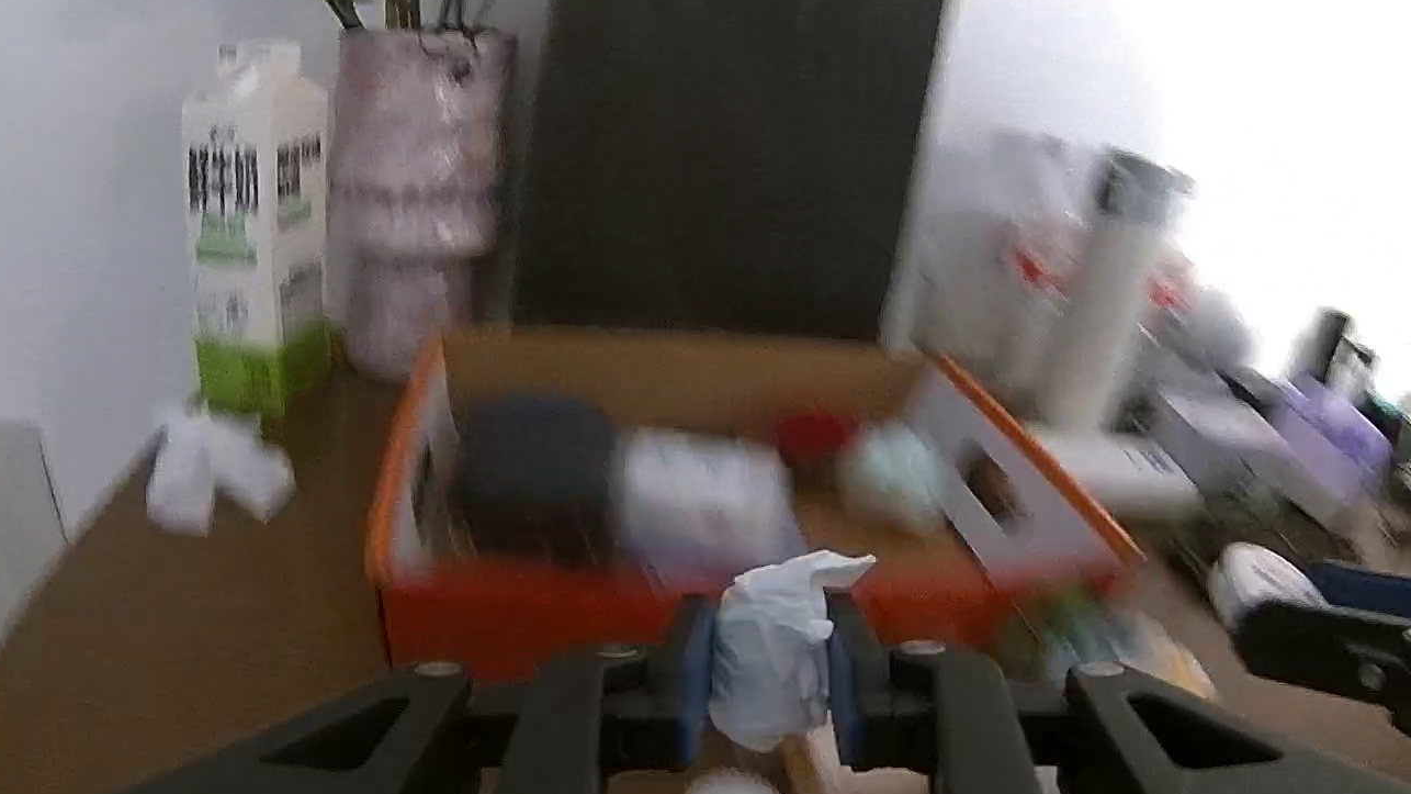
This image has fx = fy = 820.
**First claim: the white bottle at (1109, 293) is not nearer the camera than the dark pouch. Second claim: the dark pouch is not nearer the camera than the white bottle at (1109, 293). Which is accurate, the second claim or the first claim?
1) the first claim
2) the second claim**
1) the first claim

**Which way, right or left in the image, would the white bottle at (1109, 293) be shoved if the pale green ball were pushed straight into it?
1) left
2) right**
2) right

**If the white packet at (707, 496) is ranked as less distant from the camera than the crumpled white tissue, is that ranking wrong or correct?
1) correct
2) wrong**
2) wrong

**After a 90-degree counterclockwise rotation of the image, is the dark pouch positioned above or below the white bottle at (1109, 293)?
1) below
2) above**
1) below

**Consider two claims. First: the white bottle at (1109, 293) is farther from the lens than the dark pouch. Second: the dark pouch is farther from the lens than the white bottle at (1109, 293). Which one is correct, the first claim or the second claim?
1) the first claim
2) the second claim**
1) the first claim

